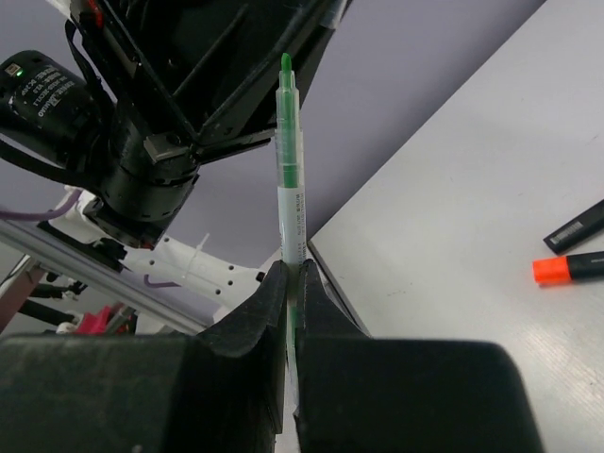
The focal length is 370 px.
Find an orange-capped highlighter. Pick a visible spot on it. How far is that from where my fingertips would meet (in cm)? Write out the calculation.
Where the fingertips would meet: at (295, 271), depth: about 14.9 cm
Orange-capped highlighter: at (562, 269), depth: about 37.0 cm
Forward = object depth - fingertip depth = 37.0 - 14.9 = 22.1 cm
Right of the fingertips: about 26.1 cm
Down from the fingertips: about 2.7 cm
Distance = sqrt(forward^2 + right^2 + down^2) = sqrt(22.1^2 + 26.1^2 + 2.7^2) = 34.3 cm
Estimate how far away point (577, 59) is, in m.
0.544
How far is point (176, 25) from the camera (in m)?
0.157
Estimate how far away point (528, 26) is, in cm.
67.1
